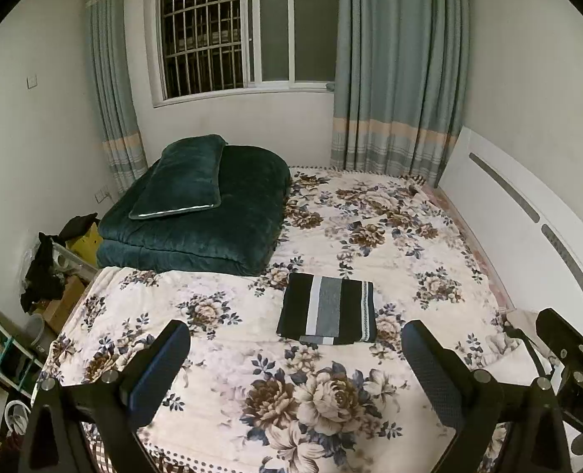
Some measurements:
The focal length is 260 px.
1. Point to a striped garment, then give the depth in m.
(328, 309), 0.73 m
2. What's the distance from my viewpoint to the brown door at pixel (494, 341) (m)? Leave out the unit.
no brown door visible
3. Is there a bed in view?
yep
4. The spot at (87, 155) and the spot at (472, 354): which is further from the camera?
spot at (87, 155)
5. Find the depth of the spot at (445, 204). [m] Leave out the unit.
1.30
